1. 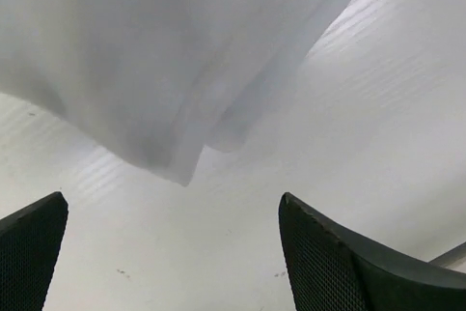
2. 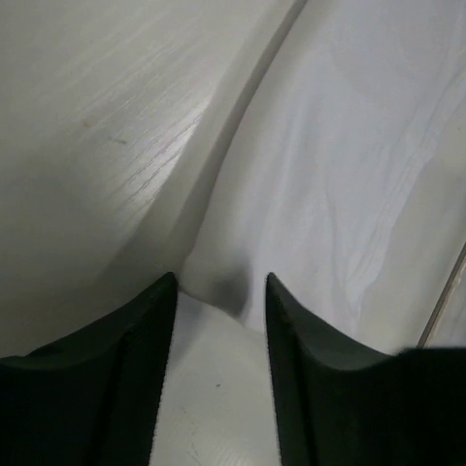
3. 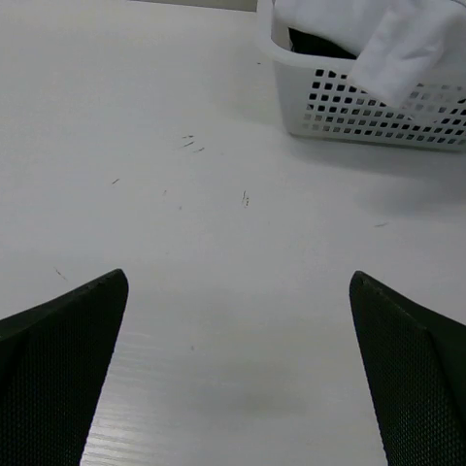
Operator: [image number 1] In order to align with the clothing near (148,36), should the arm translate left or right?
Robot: Left.
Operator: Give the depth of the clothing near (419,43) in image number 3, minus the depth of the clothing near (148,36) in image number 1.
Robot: 5.9 centimetres.
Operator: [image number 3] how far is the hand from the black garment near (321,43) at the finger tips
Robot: Approximately 30.3 centimetres.
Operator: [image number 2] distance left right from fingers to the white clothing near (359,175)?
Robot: 8.2 centimetres to the right.
